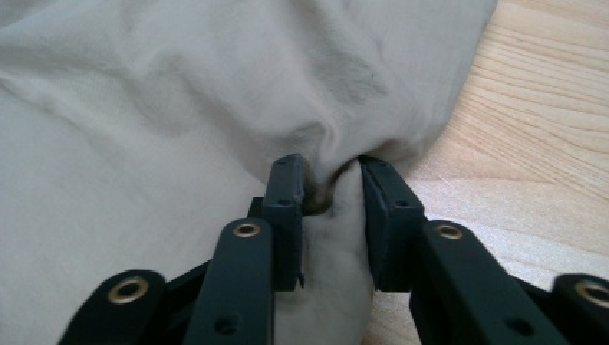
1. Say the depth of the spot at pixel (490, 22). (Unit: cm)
15.6 cm
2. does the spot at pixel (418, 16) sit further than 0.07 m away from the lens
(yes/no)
yes
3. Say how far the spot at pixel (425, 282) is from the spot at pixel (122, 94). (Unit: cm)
11.8 cm
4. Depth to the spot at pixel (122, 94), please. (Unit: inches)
4.5 in
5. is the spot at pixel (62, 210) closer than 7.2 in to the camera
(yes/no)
yes
